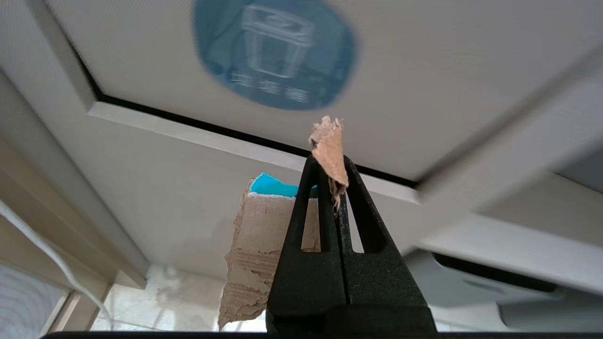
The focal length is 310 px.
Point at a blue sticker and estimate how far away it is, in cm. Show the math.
Pixel: (277, 45)
Edges: (199, 55), (354, 55)
Size in the image = 354 - 199 = 155 px
True size ≈ 9.9 cm
Depth = focal length · true size / size in the image = 310 · 9.9 / 155 = 19.8 cm
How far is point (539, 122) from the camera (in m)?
0.196
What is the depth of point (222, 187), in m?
0.327
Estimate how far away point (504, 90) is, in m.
0.184
